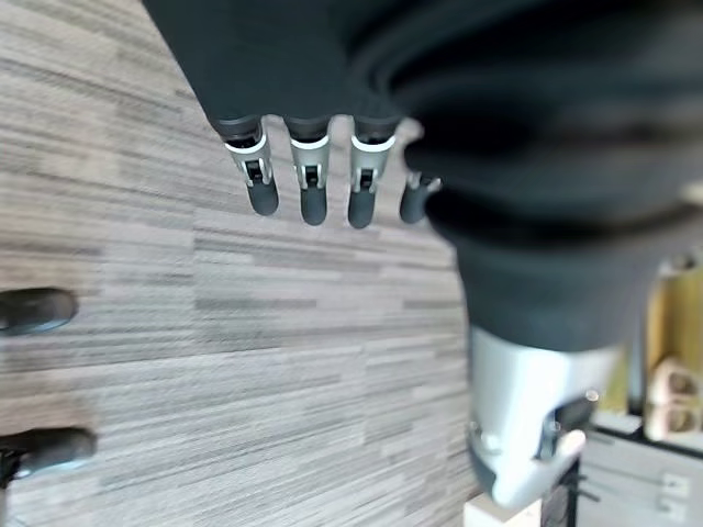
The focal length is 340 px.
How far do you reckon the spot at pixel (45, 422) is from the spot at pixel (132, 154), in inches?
17.1 in
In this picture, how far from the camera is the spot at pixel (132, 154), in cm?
55.9 cm
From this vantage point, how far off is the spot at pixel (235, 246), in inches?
26.8 in
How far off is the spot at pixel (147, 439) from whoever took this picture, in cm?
59.6 cm
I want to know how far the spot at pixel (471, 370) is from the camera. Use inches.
2.8 in
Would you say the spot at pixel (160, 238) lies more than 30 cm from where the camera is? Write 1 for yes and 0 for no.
1
